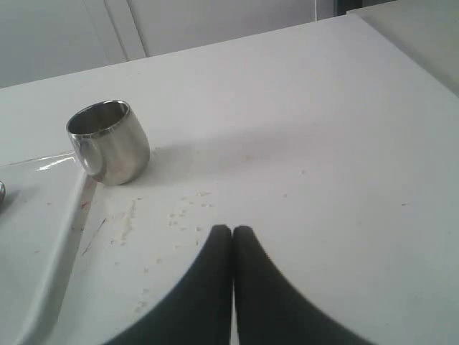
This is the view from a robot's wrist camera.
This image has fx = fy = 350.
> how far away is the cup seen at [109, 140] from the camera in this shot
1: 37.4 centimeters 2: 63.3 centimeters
1
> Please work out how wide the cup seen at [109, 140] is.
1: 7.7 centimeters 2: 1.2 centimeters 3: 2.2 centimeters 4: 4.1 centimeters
1
